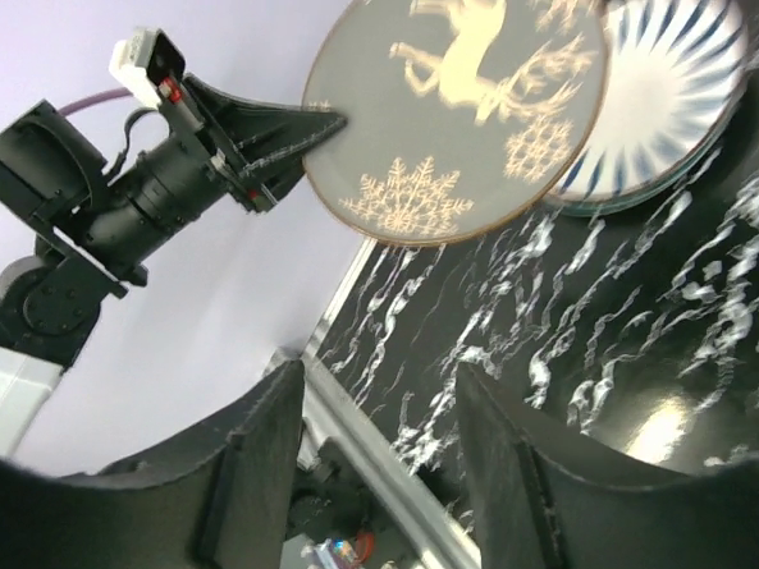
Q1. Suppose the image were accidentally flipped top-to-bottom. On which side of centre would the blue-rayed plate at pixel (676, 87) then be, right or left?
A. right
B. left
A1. A

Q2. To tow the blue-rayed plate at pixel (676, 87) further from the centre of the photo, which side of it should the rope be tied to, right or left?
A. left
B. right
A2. B

